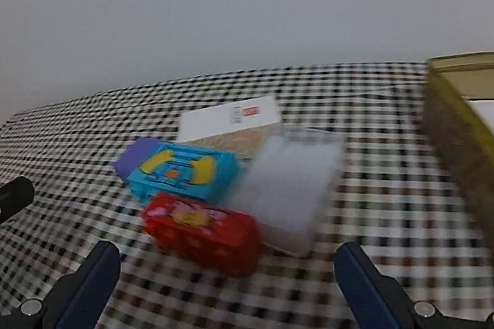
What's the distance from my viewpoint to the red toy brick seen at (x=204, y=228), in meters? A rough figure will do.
Estimated at 0.15 meters.

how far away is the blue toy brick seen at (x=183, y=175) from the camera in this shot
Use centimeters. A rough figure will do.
About 19 centimeters from the camera.

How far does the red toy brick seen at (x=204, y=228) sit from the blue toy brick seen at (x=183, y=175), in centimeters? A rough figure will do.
Looks like 5 centimeters.

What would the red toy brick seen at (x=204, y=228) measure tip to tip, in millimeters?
Looks like 73 millimeters.

